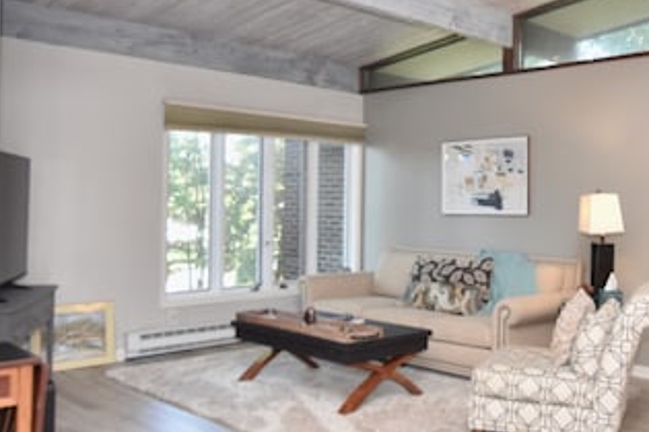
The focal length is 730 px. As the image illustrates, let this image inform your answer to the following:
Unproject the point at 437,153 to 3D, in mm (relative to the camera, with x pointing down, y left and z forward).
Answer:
(-558, -1014, 6401)

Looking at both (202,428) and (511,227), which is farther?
(511,227)

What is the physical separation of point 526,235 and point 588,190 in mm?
676

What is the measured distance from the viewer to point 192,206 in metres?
6.27

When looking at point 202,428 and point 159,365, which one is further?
point 159,365

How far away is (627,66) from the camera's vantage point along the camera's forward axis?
500 cm

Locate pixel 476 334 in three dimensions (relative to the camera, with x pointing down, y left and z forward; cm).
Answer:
(78, -101, 476)

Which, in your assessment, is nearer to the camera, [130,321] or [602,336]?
[602,336]

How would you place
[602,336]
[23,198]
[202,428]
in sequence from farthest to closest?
[23,198] > [202,428] > [602,336]

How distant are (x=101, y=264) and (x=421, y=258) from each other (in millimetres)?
2414

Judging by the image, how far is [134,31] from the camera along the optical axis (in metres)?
5.81

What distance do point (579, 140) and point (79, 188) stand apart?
3711mm

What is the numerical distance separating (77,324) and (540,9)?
13.8 ft

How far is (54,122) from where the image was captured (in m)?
5.51

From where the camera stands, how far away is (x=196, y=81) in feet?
20.1

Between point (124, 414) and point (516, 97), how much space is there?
12.0ft

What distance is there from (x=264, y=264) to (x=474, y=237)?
1.88 meters

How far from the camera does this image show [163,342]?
236 inches

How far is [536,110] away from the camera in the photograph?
5.60 m

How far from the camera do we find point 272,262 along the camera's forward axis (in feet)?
22.0

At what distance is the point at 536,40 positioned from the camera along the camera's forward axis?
568 cm

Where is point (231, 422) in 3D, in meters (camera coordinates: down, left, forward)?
(1.11, 0.48, 4.09)

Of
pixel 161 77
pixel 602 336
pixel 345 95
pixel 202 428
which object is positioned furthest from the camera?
pixel 345 95
